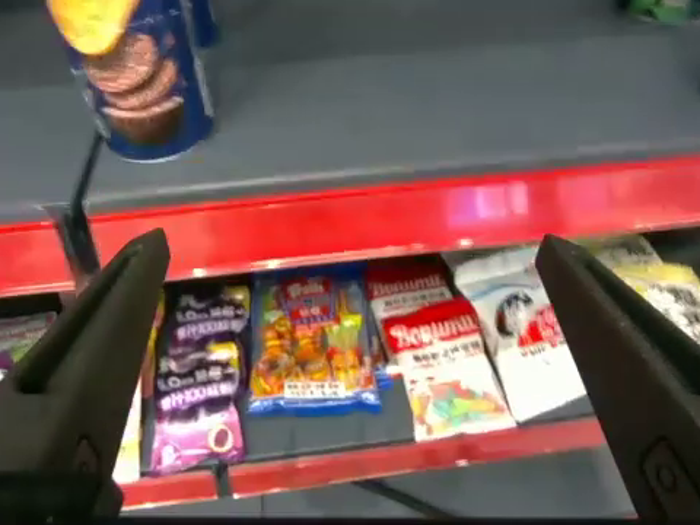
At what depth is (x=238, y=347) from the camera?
0.632m

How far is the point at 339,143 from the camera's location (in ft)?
0.913

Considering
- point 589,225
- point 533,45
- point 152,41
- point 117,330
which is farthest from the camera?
point 533,45

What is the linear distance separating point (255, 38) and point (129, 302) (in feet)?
1.077

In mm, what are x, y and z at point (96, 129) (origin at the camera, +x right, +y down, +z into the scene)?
(-159, -84, 292)

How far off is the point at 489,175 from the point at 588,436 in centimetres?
50.6

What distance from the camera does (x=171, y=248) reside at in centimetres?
25.1

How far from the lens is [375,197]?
0.257 m

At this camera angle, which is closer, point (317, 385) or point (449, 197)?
point (449, 197)

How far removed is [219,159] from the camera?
0.268 m

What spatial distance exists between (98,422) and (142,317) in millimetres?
32

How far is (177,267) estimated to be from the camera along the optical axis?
256mm

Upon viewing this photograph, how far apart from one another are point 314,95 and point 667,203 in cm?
22.1

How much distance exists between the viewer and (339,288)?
0.679m

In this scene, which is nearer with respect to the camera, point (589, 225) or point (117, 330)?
point (117, 330)

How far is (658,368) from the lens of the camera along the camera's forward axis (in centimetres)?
8.9

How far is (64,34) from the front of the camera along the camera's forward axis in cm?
22.3

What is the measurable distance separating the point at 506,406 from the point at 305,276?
31.6 centimetres

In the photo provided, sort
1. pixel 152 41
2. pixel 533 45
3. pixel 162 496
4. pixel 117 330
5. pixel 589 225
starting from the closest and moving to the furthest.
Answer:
pixel 117 330, pixel 152 41, pixel 589 225, pixel 533 45, pixel 162 496

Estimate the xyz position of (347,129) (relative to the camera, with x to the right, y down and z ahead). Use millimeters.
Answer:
(-2, -80, 290)

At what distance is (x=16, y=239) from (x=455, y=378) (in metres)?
0.502

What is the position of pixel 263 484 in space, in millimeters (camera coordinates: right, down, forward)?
(-103, 264, 557)

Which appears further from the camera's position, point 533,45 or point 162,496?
point 162,496
